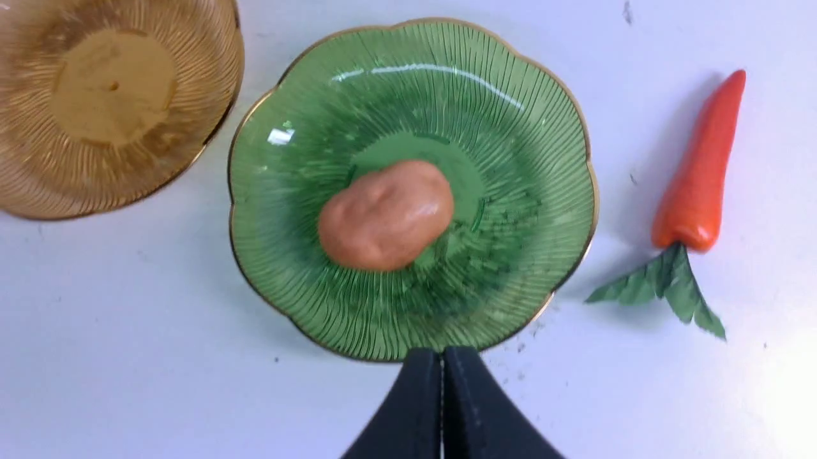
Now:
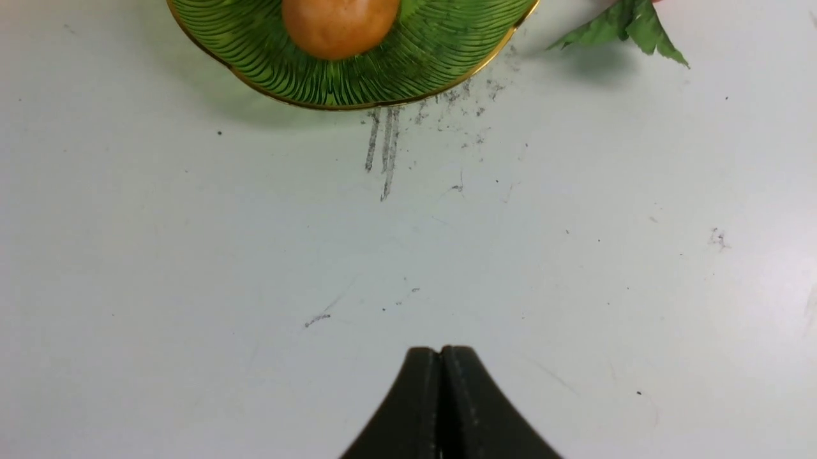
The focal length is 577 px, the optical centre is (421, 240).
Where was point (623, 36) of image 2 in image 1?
[661, 295]
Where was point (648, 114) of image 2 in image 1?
[687, 361]
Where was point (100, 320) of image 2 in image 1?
out of view
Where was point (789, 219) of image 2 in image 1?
out of view
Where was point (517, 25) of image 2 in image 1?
[558, 286]
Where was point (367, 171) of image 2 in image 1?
hidden
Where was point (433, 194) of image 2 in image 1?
hidden
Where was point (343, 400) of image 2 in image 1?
out of view
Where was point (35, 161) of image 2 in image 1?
[107, 377]
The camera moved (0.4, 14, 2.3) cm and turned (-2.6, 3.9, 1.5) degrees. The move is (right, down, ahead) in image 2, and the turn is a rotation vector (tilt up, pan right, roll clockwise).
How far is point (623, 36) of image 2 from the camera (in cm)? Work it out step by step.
Match in image 1: (661, 295)
Lens distortion: small
Without the rotation = (661, 295) rotated by (2.6, -3.9, -1.5) degrees = (616, 262)
Disparity in y = 262 - 36 = 226 px
Pixels from centre = 262 - 240 = 22 px
Depth = (focal length × move down - pixels from centre × move ahead) / disparity = (577 × 14 - 22 × 2.3) / 226 = (8078 - 50.6) / 226 = 8027.4 / 226 = 35.5 cm
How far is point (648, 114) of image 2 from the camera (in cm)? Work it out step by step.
Match in image 1: (687, 361)
Lens distortion: small
Without the rotation = (687, 361) rotated by (2.6, -3.9, -1.5) degrees = (641, 325)
Disparity in y = 325 - 114 = 211 px
Pixels from centre = 325 - 240 = 85 px
Depth = (focal length × move down - pixels from centre × move ahead) / disparity = (577 × 14 - 85 × 2.3) / 211 = (8078 - 195.5) / 211 = 7882.5 / 211 = 37.4 cm
